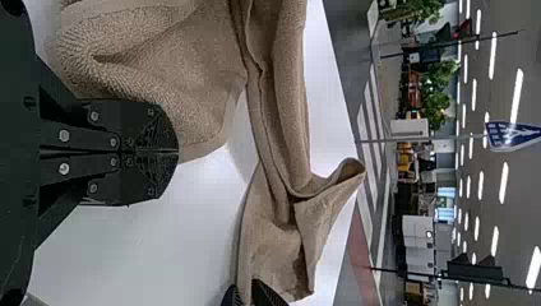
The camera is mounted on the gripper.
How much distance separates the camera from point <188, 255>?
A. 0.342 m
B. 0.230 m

B

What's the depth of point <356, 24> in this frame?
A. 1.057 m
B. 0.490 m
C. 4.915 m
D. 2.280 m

C

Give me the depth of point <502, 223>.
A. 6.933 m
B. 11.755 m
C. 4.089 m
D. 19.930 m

A

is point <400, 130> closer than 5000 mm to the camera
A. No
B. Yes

A

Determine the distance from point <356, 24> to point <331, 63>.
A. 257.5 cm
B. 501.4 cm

B

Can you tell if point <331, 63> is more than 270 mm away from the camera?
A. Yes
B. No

A

